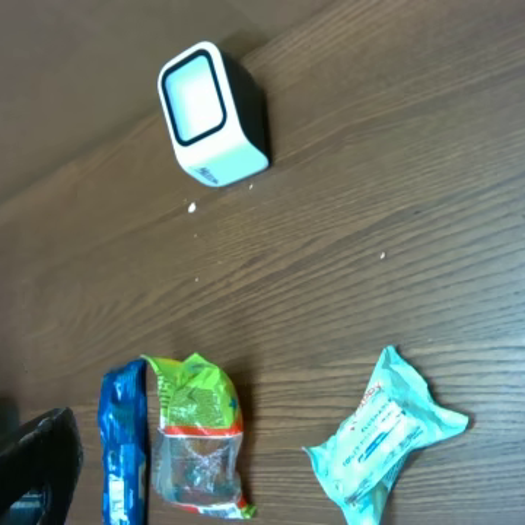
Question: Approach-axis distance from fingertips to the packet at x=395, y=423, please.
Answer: 18.9 cm

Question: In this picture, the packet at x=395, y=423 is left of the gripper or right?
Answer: Right

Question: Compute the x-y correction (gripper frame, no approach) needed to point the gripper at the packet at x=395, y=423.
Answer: Right by 6.3 cm, down by 17.7 cm

